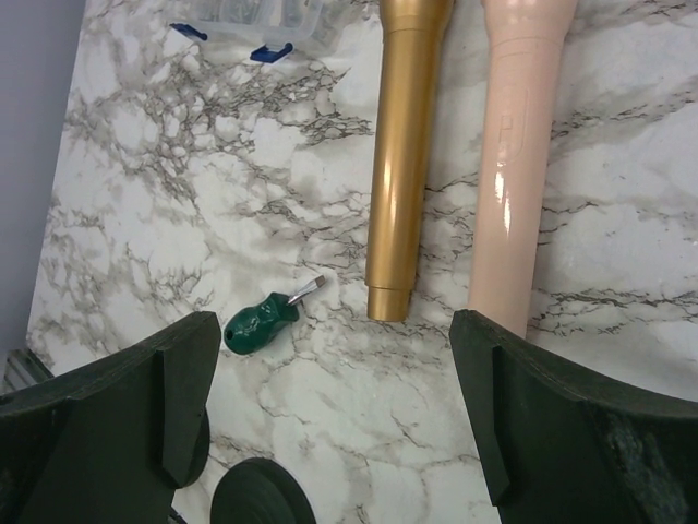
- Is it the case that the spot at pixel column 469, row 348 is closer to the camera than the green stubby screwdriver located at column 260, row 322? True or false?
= True.
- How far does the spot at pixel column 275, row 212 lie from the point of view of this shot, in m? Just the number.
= 0.354
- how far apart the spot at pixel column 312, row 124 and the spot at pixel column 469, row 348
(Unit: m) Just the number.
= 0.255
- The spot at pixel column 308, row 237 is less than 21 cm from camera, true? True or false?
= False.
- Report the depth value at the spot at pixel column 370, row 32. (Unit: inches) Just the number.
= 12.2
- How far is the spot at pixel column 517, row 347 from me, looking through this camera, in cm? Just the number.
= 10.3
